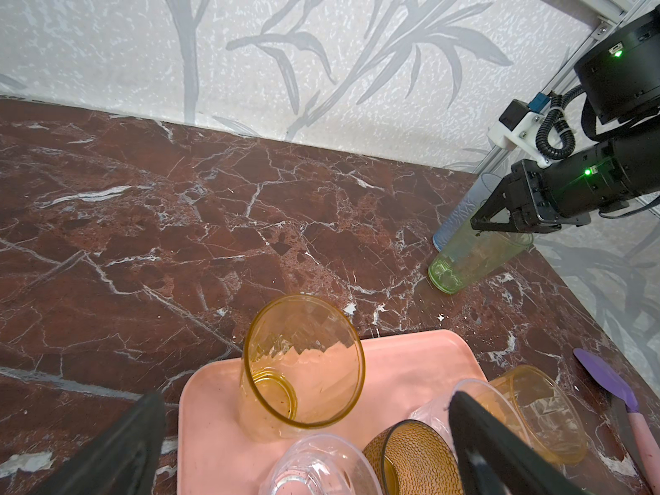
Compared with the jaws, is the pink tray near column 418, row 364 on the left or the right? Answer: Right
How much reach is still needed along the approach axis to get level with the pink tray near column 418, row 364? Answer: Roughly 0.209m
